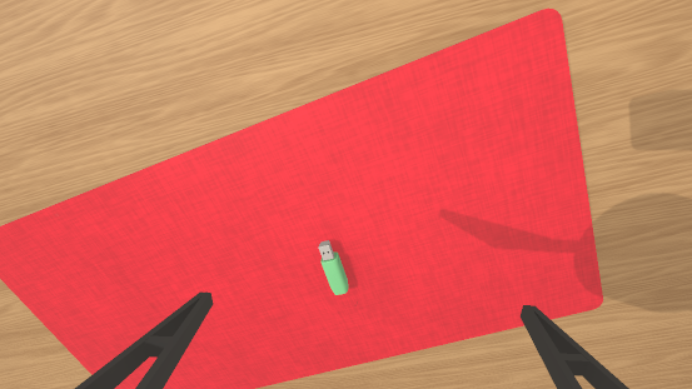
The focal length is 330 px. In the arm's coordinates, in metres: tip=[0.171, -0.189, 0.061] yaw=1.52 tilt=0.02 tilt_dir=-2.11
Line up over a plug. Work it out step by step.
Plug: pixel (333, 269)
Spot straight below the gripper: (373, 172)
Gap right in the picture ≈ -0.026 m
Gap up in the picture ≈ -0.072 m
Picture right, in the arm's axes = (cos(yaw), sin(yaw)) = (cos(1.52), sin(1.52)) = (0.051, 0.999)
Picture up, in the arm's axes = (-sin(yaw), cos(yaw)) = (-0.999, 0.051)
Move = gap right * picture right + gap up * picture up = -0.026 * (0.051, 0.999) + (-0.072) * (-0.999, 0.051) = (0.071, -0.030) m
Target = tip + move = (0.171, -0.189) + (0.071, -0.030) = (0.242, -0.219) m
Length of the move = sqrt(0.071^2 + (-0.030)^2) = 0.077 m
Lined up before the move (within 0.02 m)? 0.077 >= 0.02, so no
